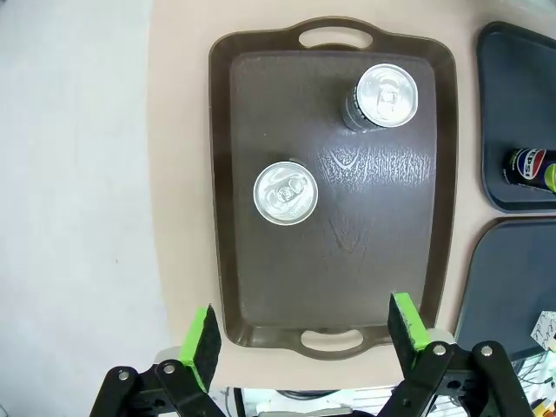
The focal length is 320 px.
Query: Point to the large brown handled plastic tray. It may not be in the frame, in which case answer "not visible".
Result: (365, 261)
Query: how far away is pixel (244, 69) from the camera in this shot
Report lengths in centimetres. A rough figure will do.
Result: 34 cm.
